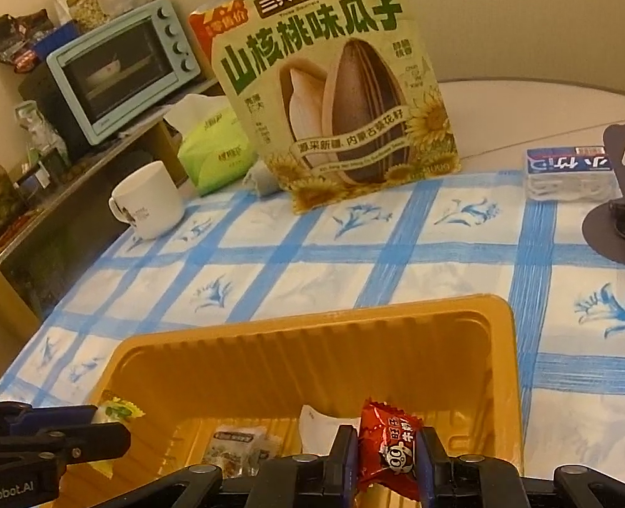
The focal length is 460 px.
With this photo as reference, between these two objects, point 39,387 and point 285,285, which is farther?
point 39,387

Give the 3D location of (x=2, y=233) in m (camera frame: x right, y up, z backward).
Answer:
(-0.761, 0.080, -0.963)

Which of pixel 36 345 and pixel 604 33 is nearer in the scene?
pixel 36 345

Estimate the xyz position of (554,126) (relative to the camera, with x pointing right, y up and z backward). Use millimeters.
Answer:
(275, 159, -484)

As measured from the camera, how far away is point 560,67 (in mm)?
894

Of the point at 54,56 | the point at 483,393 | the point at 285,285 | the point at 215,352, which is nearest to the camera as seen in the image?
the point at 483,393

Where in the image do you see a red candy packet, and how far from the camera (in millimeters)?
(392, 444), 121 millimeters

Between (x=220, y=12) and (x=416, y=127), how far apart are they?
0.723 ft

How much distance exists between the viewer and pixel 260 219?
0.540 meters

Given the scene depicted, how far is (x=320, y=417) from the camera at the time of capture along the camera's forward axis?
271mm

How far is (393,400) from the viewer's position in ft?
0.862

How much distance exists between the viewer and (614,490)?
64 millimetres

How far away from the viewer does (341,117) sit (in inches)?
17.52

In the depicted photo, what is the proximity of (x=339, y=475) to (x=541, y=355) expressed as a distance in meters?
0.215

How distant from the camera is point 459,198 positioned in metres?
0.427

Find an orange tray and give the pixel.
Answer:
[319, 331]

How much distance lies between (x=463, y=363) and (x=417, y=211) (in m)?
0.224

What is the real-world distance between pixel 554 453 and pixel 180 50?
4.735ft

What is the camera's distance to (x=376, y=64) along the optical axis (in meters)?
0.407
